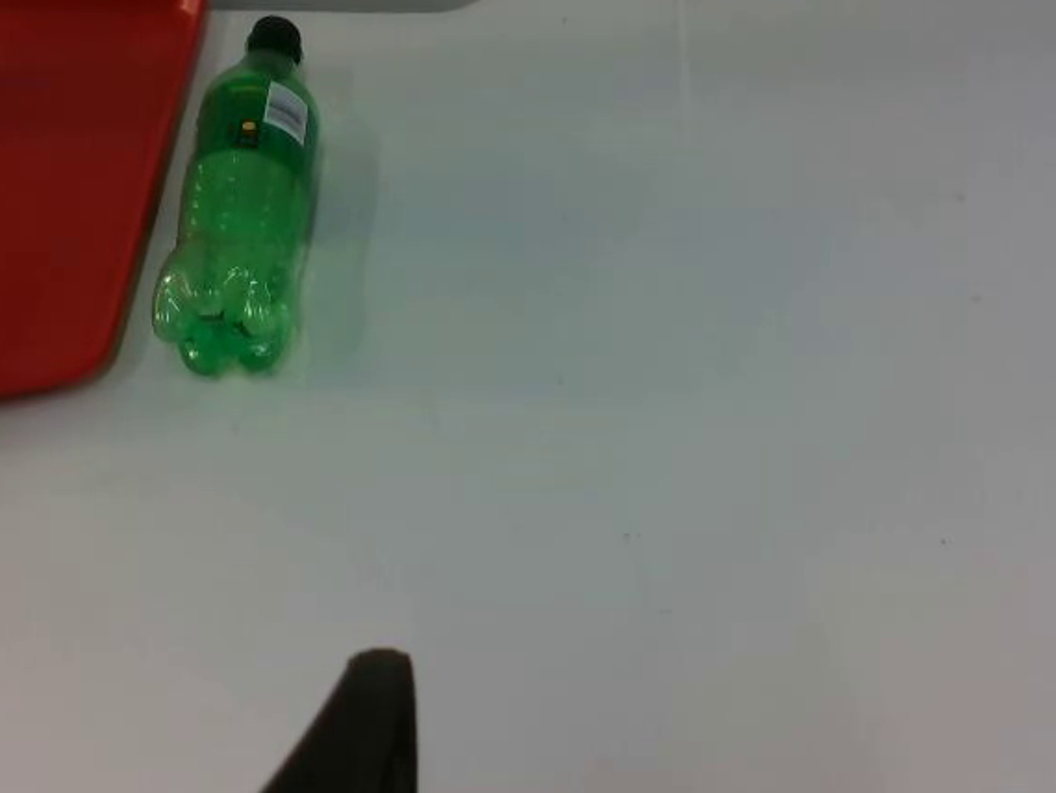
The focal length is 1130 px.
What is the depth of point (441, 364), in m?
0.52
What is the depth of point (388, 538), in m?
0.46
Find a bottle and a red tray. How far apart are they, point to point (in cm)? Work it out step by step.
Bottle: at (225, 306), depth ≈ 48.7 cm
Red tray: at (13, 195), depth ≈ 59.9 cm
Gap in the image plane ≈ 15.1 cm
Depth gap = 59.9 − 48.7 = 11.2 cm
Distance = √(gap in the image plane² + depth gap²) = √(15.1² + 11.2²) = 18.8 cm
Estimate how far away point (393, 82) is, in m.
0.66
